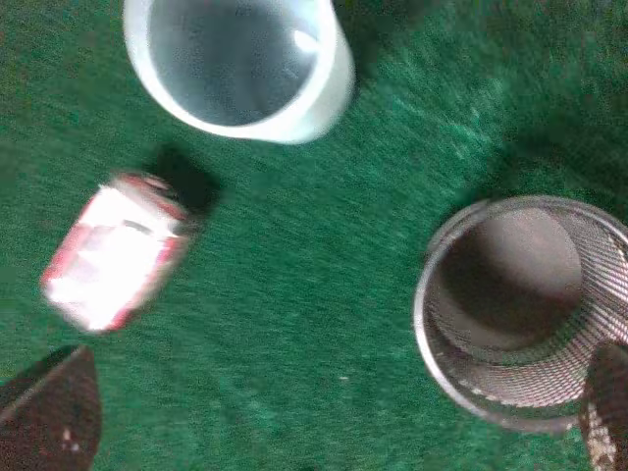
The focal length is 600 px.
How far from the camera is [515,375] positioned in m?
0.278

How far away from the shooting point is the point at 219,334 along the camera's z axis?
33.8 centimetres

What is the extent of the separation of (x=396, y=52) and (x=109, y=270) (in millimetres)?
186

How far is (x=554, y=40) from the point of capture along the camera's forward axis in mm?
291

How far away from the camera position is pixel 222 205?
1.077 feet

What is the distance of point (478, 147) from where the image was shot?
0.304 m

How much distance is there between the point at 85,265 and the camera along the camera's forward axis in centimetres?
31.6

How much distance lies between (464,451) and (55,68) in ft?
1.007

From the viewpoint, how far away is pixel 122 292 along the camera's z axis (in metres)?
0.316

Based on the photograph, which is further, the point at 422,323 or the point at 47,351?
the point at 47,351

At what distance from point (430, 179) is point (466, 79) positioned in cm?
5.2

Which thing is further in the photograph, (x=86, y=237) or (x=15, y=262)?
(x=15, y=262)

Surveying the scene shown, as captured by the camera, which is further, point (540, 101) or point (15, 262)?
point (15, 262)

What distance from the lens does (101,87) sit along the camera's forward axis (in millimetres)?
332

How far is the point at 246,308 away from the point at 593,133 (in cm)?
20.0

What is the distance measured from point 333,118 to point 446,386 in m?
0.138

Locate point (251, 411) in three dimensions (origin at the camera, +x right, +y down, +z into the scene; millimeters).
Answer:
(-35, 102, 341)

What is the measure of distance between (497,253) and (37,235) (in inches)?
10.11

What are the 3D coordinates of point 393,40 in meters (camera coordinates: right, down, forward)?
(0.041, -0.097, 0.303)

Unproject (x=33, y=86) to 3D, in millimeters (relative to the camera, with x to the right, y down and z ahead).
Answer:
(-157, -82, 339)

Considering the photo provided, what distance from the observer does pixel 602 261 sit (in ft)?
0.911

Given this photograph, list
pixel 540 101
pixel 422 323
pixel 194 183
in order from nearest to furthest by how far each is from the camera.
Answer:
pixel 422 323 → pixel 540 101 → pixel 194 183

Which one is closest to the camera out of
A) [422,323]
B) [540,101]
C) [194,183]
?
[422,323]
